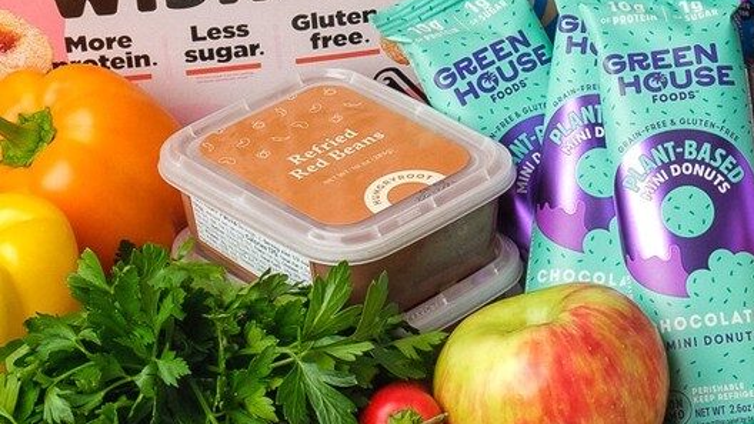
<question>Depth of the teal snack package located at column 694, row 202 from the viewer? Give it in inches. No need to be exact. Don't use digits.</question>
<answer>Forty-two inches.</answer>
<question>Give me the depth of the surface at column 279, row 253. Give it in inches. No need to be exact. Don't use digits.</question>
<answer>Forty-two inches.</answer>
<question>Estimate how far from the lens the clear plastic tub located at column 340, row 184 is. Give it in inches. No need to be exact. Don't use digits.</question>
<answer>Forty-two inches.</answer>
